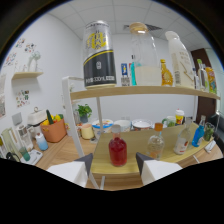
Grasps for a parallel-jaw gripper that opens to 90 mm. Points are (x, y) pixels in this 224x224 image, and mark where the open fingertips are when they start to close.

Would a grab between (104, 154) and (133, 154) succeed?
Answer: No

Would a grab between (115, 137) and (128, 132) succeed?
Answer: No

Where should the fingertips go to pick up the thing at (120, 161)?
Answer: [[105, 140], [128, 139]]

